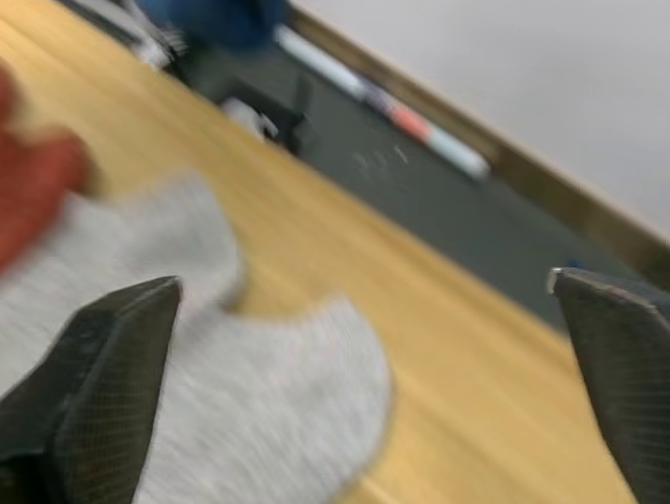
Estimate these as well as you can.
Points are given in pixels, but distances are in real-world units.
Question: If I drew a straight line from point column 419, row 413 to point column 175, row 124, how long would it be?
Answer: 203 mm

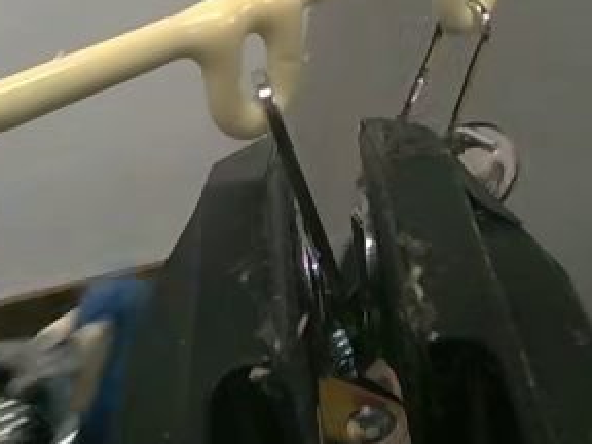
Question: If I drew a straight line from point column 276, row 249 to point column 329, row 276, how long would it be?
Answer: 17 mm

